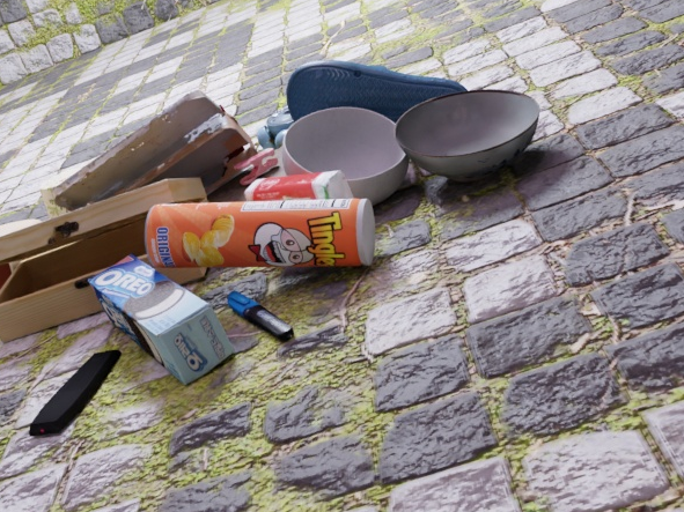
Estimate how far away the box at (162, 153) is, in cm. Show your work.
Edges: (52, 215), (217, 104)
True size across the line of sight: about 23.4 cm
Size in pixels = sqrt((217 - 52)^2 + (215 - 104)^2) = 199 px
Focal length: about 1060 px
Distance = focal length * true size / size in pixels = 1060 * 23.4 / 199 = 124.6 cm
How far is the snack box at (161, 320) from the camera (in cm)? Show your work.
Edges: (108, 267), (220, 364)
True size across the line of sight: about 14.0 cm
Size in pixels = sqrt((220 - 108)^2 + (364 - 267)^2) = 148 px
Distance = focal length * true size / size in pixels = 1060 * 14.0 / 148 = 100.3 cm
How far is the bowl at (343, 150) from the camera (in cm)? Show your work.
Edges: (285, 131), (407, 173)
True size across the line of sight: about 13.8 cm
Size in pixels = sqrt((407 - 285)^2 + (173 - 131)^2) = 129 px
Distance = focal length * true size / size in pixels = 1060 * 13.8 / 129 = 113.4 cm
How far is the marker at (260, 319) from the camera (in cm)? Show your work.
Edges: (227, 295), (293, 336)
True size across the line of sight: about 7.0 cm
Size in pixels = sqrt((293 - 227)^2 + (336 - 295)^2) = 78 px
Distance = focal length * true size / size in pixels = 1060 * 7.0 / 78 = 95.1 cm
